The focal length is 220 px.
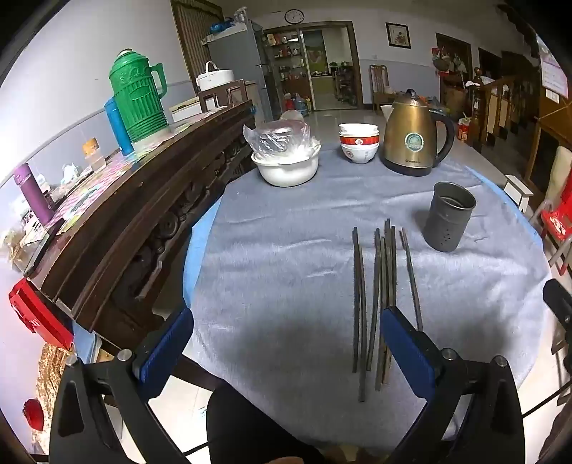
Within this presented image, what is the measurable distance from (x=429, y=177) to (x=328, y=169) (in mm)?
293

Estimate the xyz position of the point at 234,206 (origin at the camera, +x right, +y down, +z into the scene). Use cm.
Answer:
(-12.6, -9.7, 52.6)

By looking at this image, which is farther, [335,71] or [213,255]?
[335,71]

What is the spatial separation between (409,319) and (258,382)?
21.7 cm

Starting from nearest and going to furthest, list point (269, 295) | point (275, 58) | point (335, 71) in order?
point (269, 295)
point (275, 58)
point (335, 71)

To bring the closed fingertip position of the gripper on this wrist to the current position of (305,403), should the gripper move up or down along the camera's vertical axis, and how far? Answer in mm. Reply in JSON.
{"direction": "down", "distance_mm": 151}

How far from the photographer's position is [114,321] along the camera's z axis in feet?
0.891

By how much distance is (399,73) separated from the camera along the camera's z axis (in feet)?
9.459

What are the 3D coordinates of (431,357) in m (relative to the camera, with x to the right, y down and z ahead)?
(0.053, 0.041, 0.059)

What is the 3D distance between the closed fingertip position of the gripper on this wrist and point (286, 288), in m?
0.206

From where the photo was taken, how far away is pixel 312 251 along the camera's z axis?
376mm

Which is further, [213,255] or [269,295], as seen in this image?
[213,255]

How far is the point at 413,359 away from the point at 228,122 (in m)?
0.786

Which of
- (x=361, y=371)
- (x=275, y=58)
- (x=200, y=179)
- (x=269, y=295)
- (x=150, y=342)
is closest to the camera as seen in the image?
(x=150, y=342)

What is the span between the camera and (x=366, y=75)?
10.329 feet

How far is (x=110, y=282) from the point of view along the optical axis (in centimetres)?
26.8

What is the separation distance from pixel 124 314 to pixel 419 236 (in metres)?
0.555

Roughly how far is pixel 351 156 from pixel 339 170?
62 mm

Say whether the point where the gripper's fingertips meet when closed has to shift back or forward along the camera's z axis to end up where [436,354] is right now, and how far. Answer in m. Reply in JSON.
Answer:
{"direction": "back", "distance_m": 0.071}

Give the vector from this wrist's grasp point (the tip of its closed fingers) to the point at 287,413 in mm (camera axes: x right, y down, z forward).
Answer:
(2, 163, 73)

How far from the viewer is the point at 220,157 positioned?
0.630 meters

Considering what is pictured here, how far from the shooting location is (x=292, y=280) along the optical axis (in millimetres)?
342

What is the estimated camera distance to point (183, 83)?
164.0 centimetres

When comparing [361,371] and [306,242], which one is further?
[306,242]

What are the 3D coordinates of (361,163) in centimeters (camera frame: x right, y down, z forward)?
(22.4, -24.1, 58.6)

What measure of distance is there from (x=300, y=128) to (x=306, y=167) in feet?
0.329

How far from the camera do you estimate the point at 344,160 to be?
24.31 inches
